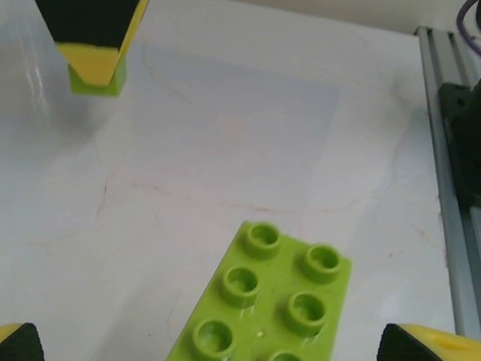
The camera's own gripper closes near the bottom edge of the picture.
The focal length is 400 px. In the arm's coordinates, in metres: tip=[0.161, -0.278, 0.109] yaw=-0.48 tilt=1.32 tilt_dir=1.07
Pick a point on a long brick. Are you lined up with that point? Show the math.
Long brick: at (256, 354)
Spot straight below the gripper: (210, 344)
Gap right in the picture ≈ 0.009 m
Gap up in the picture ≈ -0.007 m
Picture right, in the arm's axes = (cos(yaw), sin(yaw)) = (cos(-0.48), sin(-0.48)) = (0.887, -0.462)
Picture up, in the arm's axes = (-sin(yaw), cos(yaw)) = (0.462, 0.887)
Move = gap right * picture right + gap up * picture up = 0.009 * (0.887, -0.462) + (-0.007) * (0.462, 0.887) = (0.005, -0.010) m
Target = tip + move = (0.161, -0.278) + (0.005, -0.010) = (0.166, -0.288) m
Length of the move = sqrt(0.005^2 + (-0.010)^2) = 0.011 m
Lined up (within 0.02 m)? 0.011 < 0.02, so yes
